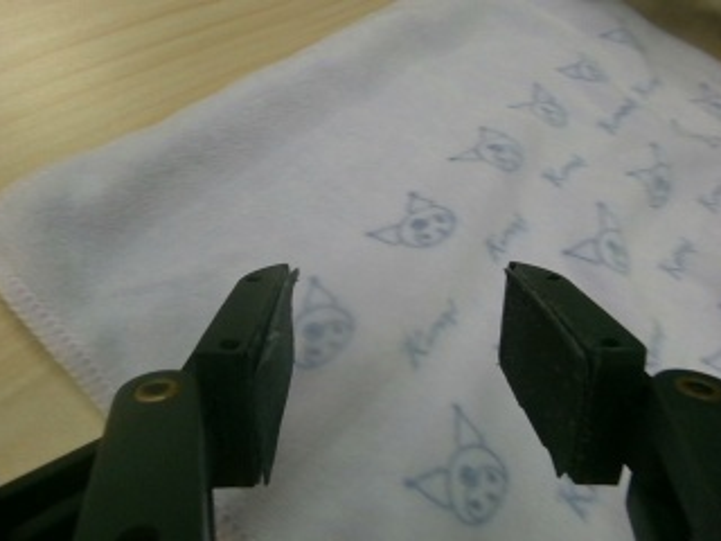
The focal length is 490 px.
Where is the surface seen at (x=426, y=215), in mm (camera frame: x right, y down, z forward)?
(24, -20, 182)

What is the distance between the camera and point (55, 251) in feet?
0.460

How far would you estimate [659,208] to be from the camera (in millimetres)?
218

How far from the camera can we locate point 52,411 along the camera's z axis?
11.9 cm

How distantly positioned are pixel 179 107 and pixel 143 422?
0.149 m

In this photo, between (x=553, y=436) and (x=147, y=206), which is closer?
(x=553, y=436)

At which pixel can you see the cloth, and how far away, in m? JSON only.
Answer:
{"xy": [550, 170], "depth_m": 0.213}

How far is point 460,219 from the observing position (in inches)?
7.28

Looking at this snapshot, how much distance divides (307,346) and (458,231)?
0.074m

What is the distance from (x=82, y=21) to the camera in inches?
7.51

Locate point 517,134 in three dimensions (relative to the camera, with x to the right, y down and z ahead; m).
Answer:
(0.070, -0.061, 0.221)

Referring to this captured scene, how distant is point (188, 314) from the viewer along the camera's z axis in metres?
0.140

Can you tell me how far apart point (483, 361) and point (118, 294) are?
0.112 meters

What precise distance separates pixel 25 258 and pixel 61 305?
0.75 inches

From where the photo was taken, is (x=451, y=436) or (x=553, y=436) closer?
(x=553, y=436)

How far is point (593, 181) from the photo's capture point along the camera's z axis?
21.7 centimetres

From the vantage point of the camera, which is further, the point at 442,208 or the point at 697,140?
the point at 697,140

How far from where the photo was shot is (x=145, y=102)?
177mm
